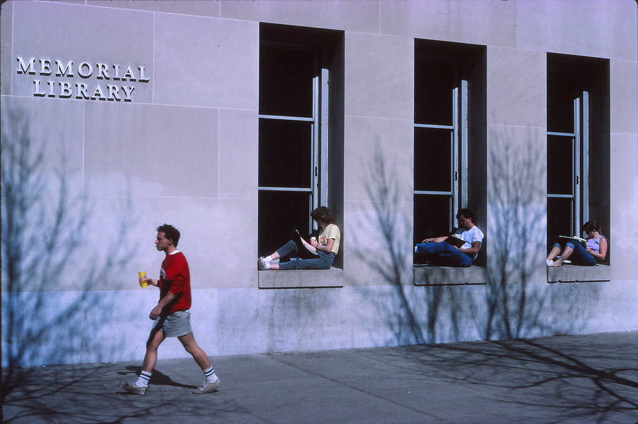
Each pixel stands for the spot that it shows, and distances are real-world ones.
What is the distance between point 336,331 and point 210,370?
3.17 m

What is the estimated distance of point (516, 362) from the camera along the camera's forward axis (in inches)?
365

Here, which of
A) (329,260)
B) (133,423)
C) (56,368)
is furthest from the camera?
(329,260)

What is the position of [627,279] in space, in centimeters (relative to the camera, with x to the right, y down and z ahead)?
(527, 114, 1225)

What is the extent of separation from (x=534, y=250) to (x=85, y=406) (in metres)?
7.50

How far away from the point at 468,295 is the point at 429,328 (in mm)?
815

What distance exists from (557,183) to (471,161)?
216 centimetres

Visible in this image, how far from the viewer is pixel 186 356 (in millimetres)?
9445

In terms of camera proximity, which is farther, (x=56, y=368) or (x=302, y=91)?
(x=302, y=91)

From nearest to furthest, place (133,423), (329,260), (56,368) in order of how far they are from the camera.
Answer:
(133,423)
(56,368)
(329,260)

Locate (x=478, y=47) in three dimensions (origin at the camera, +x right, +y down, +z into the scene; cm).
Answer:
(250, -259, 1127)

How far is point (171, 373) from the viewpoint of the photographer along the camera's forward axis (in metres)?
8.45

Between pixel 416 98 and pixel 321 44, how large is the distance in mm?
1842

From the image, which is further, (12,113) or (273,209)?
(273,209)

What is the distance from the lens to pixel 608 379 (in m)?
8.14

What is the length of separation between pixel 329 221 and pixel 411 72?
2589 mm

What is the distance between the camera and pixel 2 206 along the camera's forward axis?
8.52m

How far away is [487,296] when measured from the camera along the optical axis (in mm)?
11148

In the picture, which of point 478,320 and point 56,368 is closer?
point 56,368

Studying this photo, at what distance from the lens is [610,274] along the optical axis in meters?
12.0

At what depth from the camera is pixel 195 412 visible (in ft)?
21.5

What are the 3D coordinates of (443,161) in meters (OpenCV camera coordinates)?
(2.04, -0.82, 11.78)

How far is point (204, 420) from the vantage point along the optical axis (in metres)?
6.26
